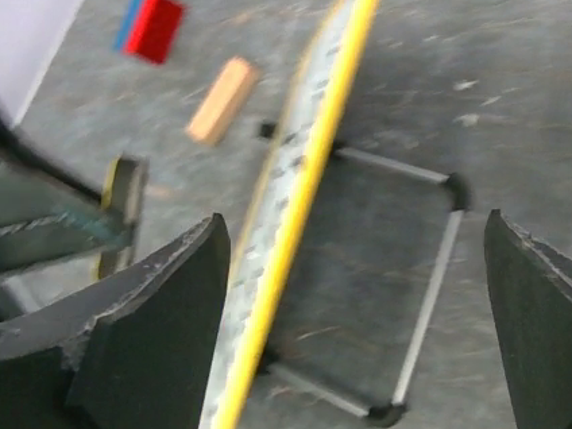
Prompt: Am I to the right of the board seen at [308, 120], meaning I should slide left? Reply YES or NO.
Response: YES

Prompt: How big is the gap between the gripper tips and the small wooden block seen at [228, 93] (cm)? Roughly is fine. Just the number.
Response: 35

Prompt: Along the approach direction, how far is the board seen at [308, 120] past the fingertips (cm)? Roughly is fine. Just the number.
Response: 9

